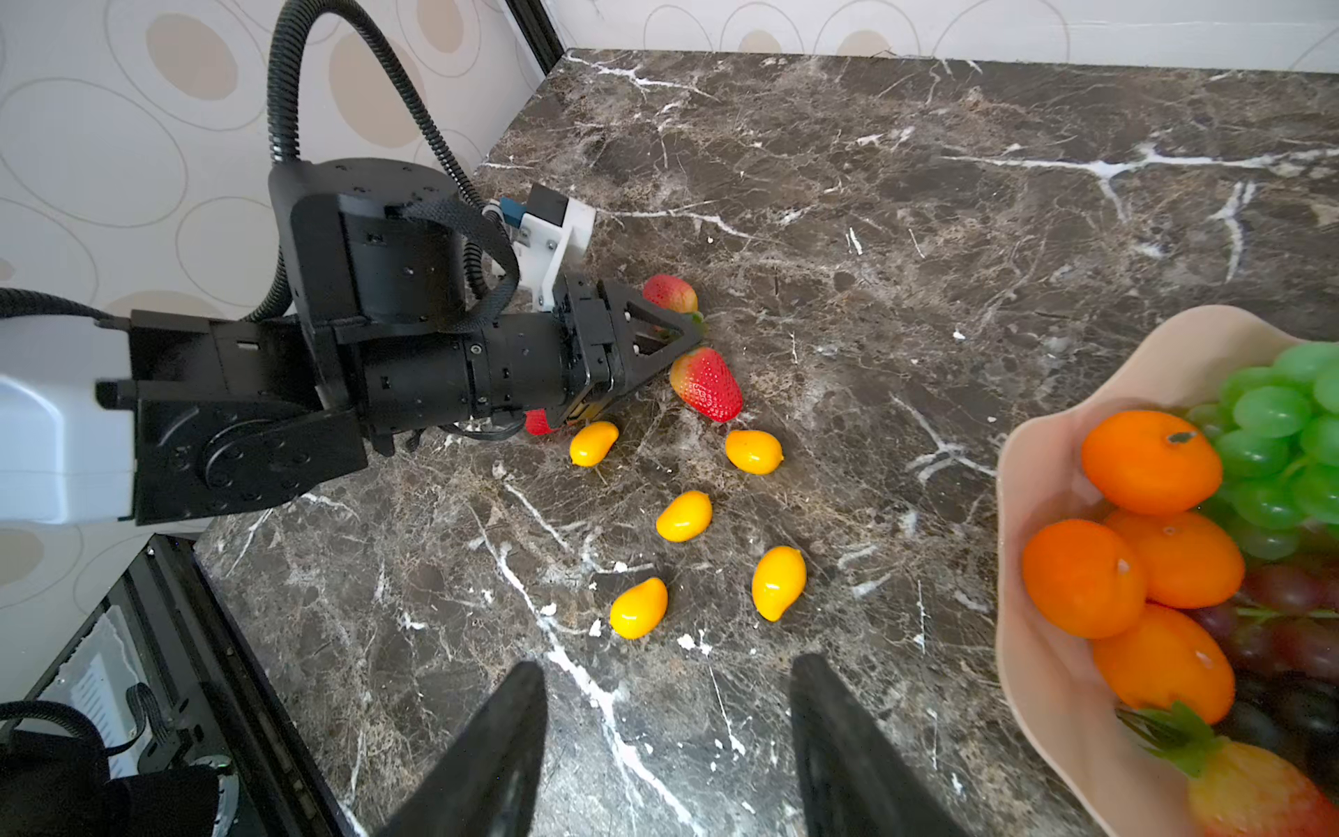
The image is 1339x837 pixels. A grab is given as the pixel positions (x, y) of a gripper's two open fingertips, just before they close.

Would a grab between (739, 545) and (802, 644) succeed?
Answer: Yes

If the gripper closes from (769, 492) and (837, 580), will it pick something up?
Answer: No

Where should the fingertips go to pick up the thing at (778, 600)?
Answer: [[750, 551], [811, 617]]

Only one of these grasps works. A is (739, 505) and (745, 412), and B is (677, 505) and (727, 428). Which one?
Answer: A

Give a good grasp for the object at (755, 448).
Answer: [[751, 492], [759, 423]]

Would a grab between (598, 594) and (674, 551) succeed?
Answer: No

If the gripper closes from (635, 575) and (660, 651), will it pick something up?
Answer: Yes

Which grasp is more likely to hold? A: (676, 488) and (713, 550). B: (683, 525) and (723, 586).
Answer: A

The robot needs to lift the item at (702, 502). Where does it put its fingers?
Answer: [[671, 495], [710, 550]]

